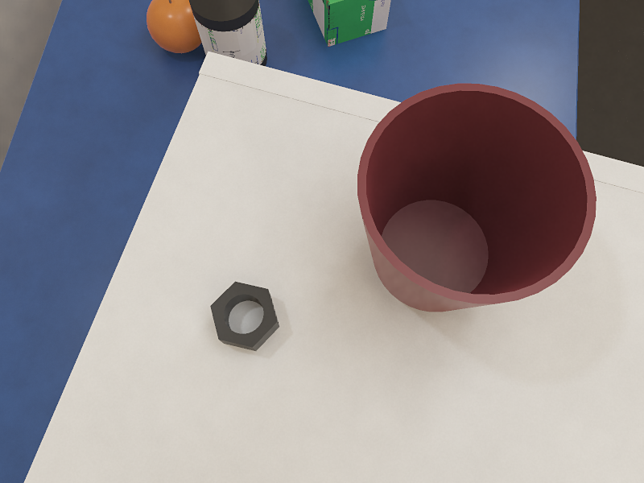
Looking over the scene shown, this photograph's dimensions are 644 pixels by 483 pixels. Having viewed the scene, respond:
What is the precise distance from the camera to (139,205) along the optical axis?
0.565m

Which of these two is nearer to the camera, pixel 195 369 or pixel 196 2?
pixel 195 369

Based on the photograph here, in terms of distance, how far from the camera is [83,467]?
234mm

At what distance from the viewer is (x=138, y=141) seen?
0.587 metres

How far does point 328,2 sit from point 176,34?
0.157m

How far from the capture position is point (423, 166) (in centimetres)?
23.9

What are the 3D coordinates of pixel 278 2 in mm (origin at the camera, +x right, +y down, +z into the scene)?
(-50, -271, 640)

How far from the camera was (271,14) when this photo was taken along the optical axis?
2.083 feet

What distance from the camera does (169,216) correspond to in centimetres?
26.8

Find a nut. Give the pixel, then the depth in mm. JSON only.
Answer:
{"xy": [233, 299], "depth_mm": 246}

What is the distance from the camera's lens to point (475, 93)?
7.91 inches

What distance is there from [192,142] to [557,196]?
17.0cm

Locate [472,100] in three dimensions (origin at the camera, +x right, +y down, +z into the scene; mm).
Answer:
(54, -51, 204)

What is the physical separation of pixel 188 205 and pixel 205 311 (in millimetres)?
52

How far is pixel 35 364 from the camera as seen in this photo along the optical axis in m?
0.517

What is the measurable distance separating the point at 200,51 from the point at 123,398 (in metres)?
0.470

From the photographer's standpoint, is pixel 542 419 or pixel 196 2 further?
pixel 196 2

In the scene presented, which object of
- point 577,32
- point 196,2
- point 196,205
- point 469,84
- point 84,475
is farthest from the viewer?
point 577,32
